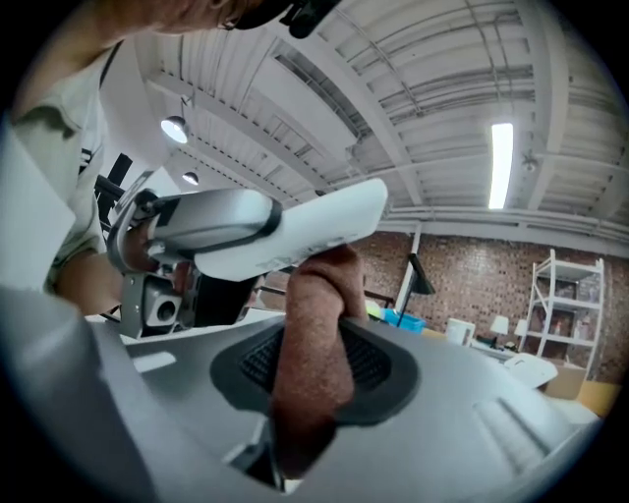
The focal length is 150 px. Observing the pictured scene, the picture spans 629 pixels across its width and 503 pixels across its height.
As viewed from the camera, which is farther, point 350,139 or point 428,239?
point 428,239

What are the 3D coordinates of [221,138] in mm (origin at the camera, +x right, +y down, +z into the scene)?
(-2257, -2544, 2707)

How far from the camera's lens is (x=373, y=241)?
11.136 ft

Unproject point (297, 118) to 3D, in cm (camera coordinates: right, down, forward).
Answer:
(-25.3, -166.8, 159.3)

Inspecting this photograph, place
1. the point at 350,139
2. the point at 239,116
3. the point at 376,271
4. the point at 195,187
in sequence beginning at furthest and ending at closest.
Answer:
1. the point at 195,187
2. the point at 376,271
3. the point at 239,116
4. the point at 350,139

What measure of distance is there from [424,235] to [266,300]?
519.5 centimetres

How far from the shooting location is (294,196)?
4.134m

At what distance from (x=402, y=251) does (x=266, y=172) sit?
157.94 inches

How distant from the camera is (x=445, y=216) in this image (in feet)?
6.752

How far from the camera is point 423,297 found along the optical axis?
2168mm

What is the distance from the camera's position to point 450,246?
6.904 ft

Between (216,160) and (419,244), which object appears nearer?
(419,244)

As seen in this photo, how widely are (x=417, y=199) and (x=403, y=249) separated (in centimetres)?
103.1

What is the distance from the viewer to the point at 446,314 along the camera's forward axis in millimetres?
1771

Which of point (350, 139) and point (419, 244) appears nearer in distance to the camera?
point (350, 139)

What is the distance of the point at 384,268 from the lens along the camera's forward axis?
2929mm

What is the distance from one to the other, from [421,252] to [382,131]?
221.3 centimetres

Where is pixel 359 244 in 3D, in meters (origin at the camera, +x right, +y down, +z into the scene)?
(1.090, -0.017, 3.692)

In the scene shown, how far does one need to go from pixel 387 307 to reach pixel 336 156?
2708 millimetres

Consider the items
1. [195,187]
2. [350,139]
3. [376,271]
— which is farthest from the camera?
[195,187]

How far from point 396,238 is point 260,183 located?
406.4 cm

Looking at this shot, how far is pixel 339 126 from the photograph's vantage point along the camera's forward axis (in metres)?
1.532

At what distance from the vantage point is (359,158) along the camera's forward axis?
2270mm
